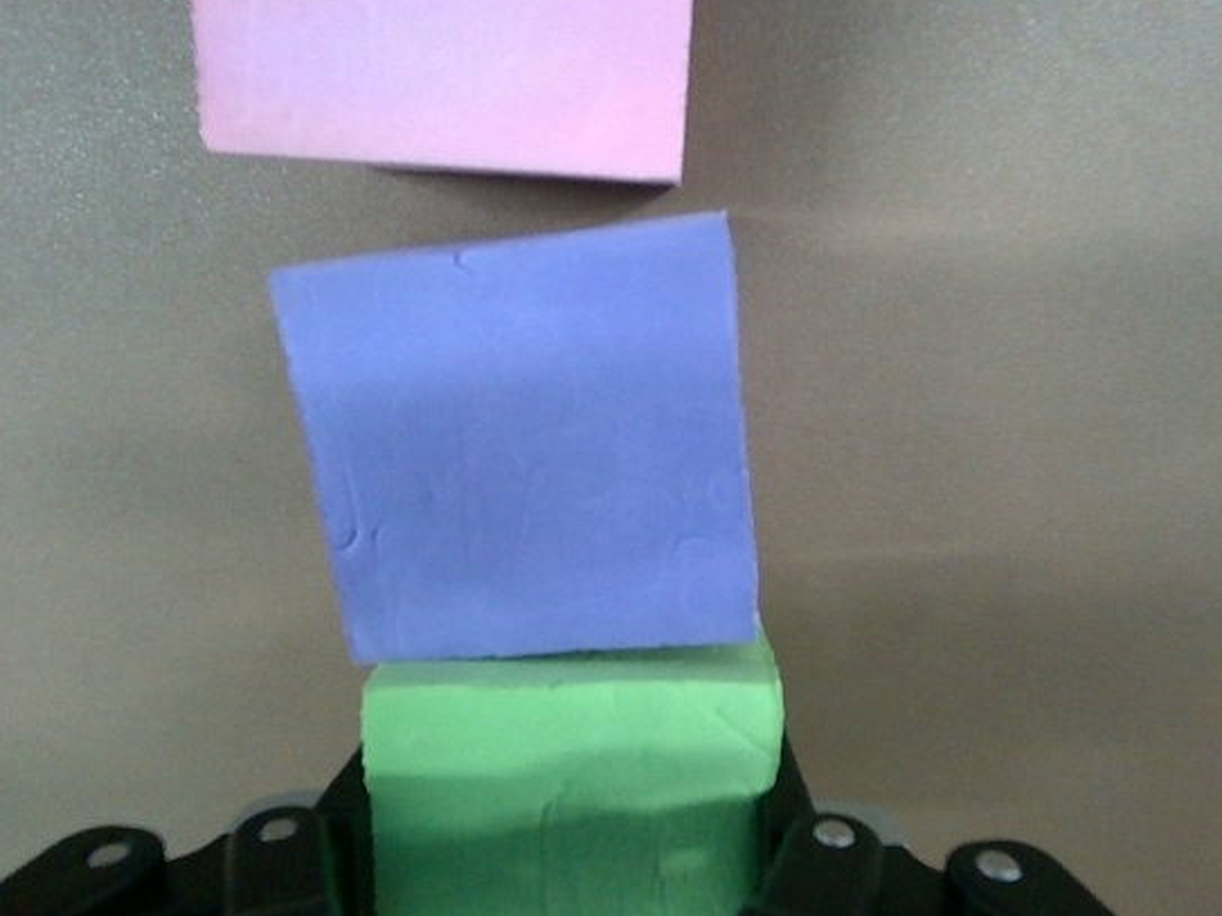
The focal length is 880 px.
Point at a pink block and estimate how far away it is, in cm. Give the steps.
Location: (444, 34)
Opposite edges: (194, 40), (689, 40)
Apparent size = 689 − 194 = 495 px
True size ≈ 5.8 cm
Distance = focal length × true size ÷ apparent size = 880 × 5.8 ÷ 495 = 10.3 cm
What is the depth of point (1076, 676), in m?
0.190
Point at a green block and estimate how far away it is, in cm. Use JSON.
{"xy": [572, 795], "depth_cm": 12.3}
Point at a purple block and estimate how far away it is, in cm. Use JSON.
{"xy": [525, 460], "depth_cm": 11.7}
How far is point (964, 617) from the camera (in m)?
0.187
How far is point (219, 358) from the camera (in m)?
0.175
